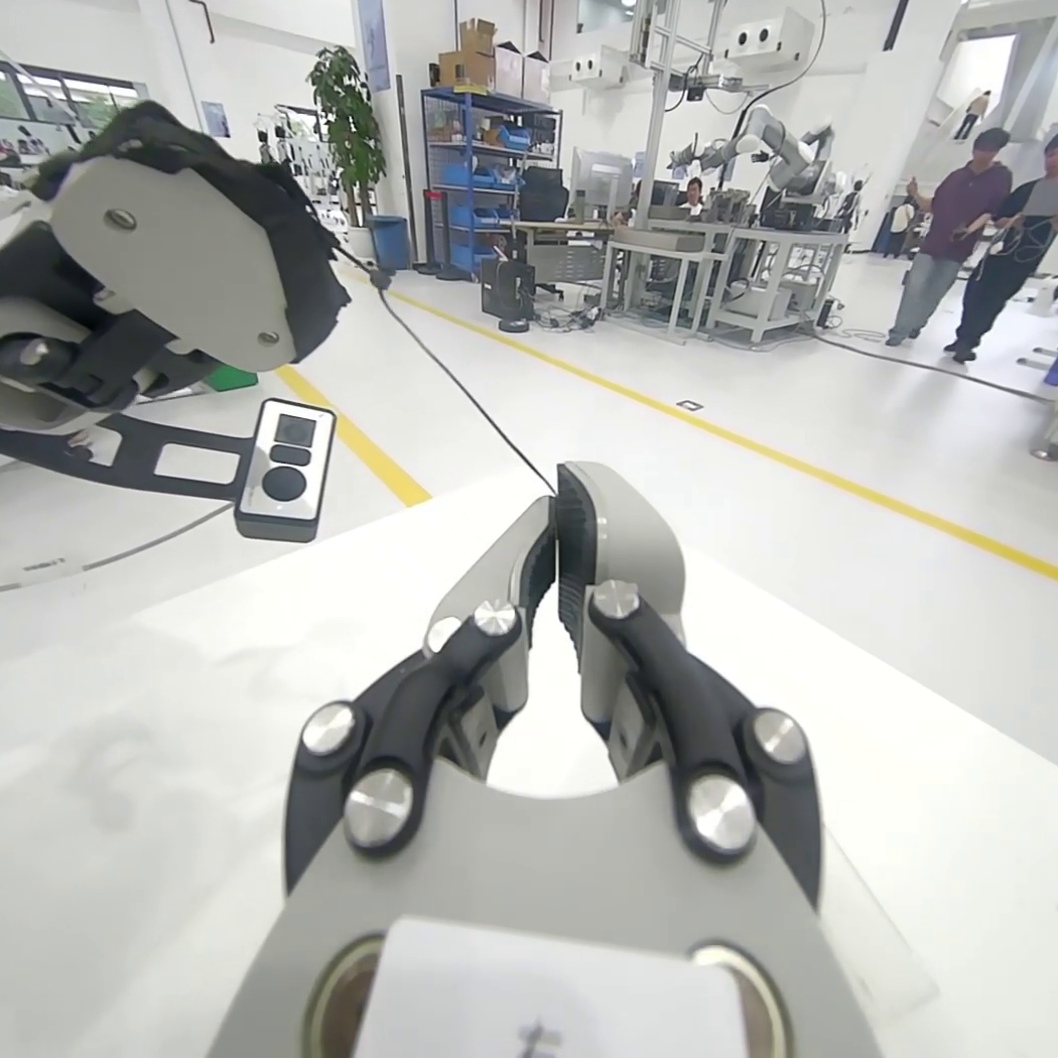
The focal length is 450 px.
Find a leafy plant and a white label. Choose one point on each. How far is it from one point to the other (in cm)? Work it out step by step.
Leafy plant: pixel (342, 95), depth ≈ 417.9 cm
White label: pixel (454, 989), depth ≈ 4.2 cm
Gap in the image plane ≈ 421.0 cm
Depth gap = 417.9 - 4.2 = 413.7 cm
Total distance = √(gap in the image plane² + depth gap²) = √(421.0² + 413.7²) = 590.2 cm
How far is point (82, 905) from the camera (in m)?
0.205
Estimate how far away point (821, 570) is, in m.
1.445
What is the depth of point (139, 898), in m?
0.210
